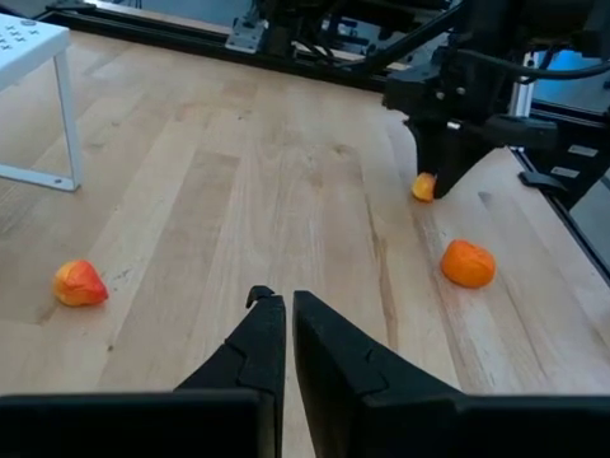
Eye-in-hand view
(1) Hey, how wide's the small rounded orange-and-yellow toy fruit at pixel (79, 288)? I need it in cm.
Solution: ~3.0 cm
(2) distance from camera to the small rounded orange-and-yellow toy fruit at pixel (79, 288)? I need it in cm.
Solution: ~26.8 cm
